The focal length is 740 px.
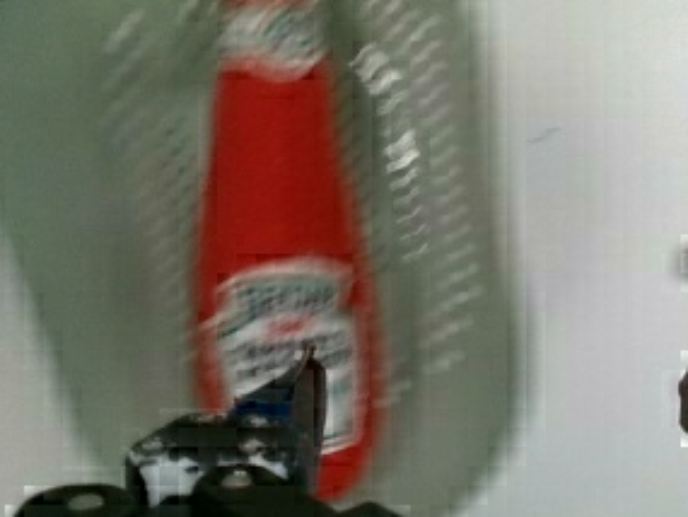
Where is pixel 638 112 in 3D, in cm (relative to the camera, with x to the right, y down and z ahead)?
(12.9, -6.4, 32.5)

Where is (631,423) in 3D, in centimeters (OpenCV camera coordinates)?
(12.6, 7.3, 32.8)

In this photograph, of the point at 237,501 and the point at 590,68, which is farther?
the point at 590,68

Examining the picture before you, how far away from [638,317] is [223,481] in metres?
0.270

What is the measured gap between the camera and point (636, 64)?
0.323m

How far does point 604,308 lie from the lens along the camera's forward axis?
328 millimetres

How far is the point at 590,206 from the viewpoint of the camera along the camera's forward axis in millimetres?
328

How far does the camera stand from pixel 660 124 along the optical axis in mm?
325

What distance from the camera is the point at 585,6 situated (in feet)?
1.058

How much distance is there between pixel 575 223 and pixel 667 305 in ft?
0.179

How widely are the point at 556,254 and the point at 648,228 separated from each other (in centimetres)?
4.3

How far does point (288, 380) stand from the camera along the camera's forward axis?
14.1cm

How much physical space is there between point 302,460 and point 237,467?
0.043ft

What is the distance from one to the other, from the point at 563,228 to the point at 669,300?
0.187 ft

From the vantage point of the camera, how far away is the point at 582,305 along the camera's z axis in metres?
0.328

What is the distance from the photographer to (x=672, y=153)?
1.070ft

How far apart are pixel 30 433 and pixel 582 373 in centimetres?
24.5

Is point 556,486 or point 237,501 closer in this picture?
point 237,501

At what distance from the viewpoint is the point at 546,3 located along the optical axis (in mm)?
322

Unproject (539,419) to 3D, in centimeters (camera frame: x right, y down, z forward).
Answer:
(8.6, 7.0, 32.8)

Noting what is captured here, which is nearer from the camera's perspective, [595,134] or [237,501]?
[237,501]
